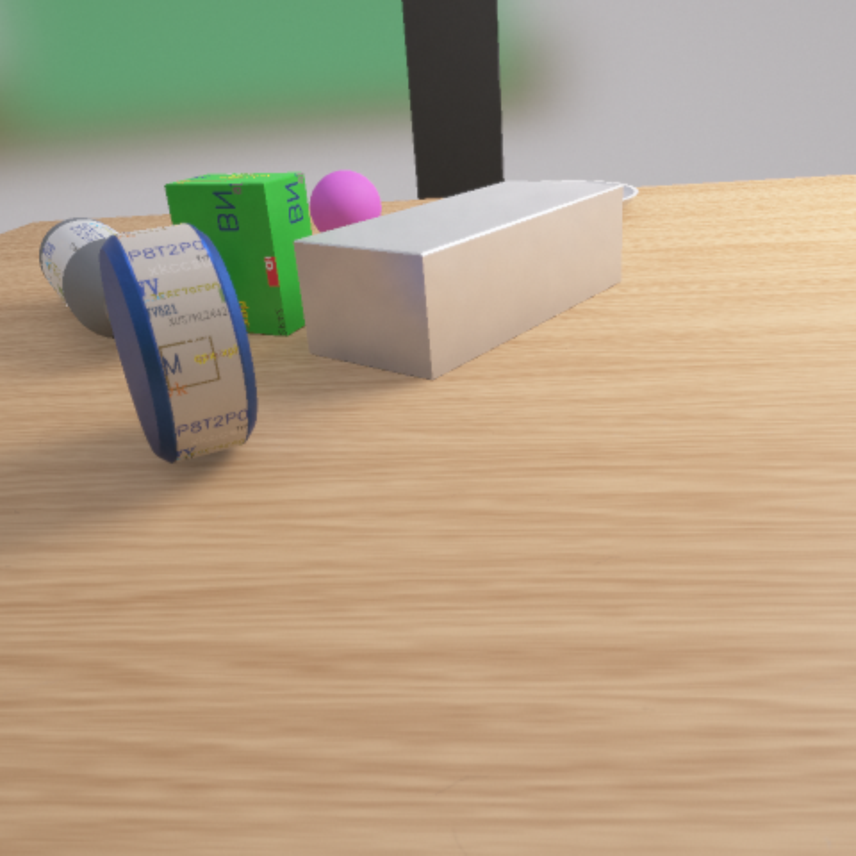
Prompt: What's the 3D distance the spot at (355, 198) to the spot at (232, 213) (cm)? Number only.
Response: 21

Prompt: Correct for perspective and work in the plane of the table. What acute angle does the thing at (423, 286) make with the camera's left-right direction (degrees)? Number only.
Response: 51

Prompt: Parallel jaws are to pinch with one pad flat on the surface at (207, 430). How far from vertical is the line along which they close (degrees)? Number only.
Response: 59

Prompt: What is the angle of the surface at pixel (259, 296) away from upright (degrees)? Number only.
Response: 0

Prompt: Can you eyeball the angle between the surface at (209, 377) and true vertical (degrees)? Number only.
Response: 0

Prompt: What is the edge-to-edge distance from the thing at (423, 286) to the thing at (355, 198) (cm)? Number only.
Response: 15

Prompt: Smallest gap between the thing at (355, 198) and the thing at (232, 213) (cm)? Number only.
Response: 16

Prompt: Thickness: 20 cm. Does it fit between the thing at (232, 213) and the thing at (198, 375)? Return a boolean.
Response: false

